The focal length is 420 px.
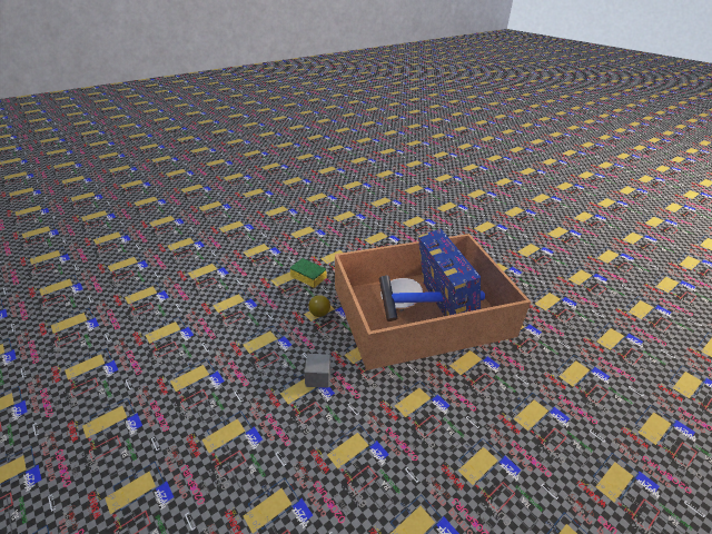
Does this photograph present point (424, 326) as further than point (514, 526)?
Yes

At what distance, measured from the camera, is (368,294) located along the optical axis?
117.1 cm

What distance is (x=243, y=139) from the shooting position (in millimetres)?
2065

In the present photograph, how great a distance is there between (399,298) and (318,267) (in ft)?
0.964

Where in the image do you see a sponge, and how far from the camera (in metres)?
(308, 273), 1.188 metres

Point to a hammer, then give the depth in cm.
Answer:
(405, 297), 102.8 cm

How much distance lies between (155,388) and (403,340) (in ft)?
1.813

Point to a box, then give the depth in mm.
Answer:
(448, 274), 973 mm

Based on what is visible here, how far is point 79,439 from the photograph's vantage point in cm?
81.8

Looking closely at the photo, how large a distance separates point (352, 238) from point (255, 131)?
3.574ft

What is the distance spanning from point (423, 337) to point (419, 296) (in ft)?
0.412

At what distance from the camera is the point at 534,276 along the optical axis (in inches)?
49.37

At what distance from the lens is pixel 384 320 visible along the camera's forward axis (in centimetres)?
108.9

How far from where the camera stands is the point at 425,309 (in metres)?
1.125

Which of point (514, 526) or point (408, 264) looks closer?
point (514, 526)

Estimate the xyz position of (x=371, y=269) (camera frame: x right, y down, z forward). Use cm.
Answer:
(4.2, 0.8, 117.8)

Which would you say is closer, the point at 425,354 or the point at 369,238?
the point at 425,354

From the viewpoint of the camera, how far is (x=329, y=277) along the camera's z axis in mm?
1230

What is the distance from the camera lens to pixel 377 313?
43.76 inches

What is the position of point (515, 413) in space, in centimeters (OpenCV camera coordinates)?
(33.6, 30.8, 88.5)

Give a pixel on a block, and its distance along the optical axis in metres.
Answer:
(317, 371), 0.897 metres
